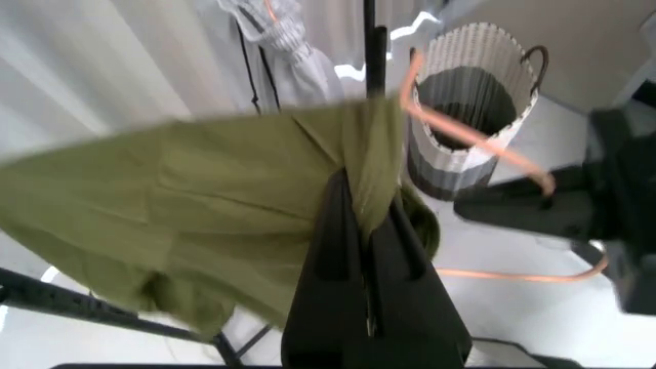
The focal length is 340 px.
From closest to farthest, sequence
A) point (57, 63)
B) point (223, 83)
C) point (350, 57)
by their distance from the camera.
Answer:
point (57, 63)
point (223, 83)
point (350, 57)

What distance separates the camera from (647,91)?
1330 mm

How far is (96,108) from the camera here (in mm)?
1005

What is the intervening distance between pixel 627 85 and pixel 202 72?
60.09 inches

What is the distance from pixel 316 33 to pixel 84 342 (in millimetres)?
1442

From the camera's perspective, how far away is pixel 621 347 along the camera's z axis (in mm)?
930

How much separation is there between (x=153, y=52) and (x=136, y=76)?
0.091 m

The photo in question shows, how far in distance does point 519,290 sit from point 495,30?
826 mm

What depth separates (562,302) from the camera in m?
1.010

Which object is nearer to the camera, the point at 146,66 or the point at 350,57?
the point at 146,66

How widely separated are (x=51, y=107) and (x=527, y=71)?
1.334 m

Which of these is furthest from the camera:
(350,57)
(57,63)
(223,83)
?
(350,57)

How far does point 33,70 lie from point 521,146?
5.267 feet

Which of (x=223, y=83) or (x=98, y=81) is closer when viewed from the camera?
(x=98, y=81)

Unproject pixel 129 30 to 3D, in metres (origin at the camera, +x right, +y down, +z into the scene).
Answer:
(-0.557, -0.443, 0.934)

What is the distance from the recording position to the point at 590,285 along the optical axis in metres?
1.020

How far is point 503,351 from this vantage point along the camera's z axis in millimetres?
757

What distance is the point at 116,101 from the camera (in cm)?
103.7

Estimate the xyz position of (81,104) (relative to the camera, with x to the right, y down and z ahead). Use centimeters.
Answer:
(-72.2, -24.2, 97.1)

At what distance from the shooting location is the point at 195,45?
1097 mm

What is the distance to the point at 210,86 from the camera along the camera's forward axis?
124.1 cm

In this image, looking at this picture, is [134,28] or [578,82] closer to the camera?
[134,28]

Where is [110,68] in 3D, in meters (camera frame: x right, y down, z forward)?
(-0.631, -0.345, 0.963)
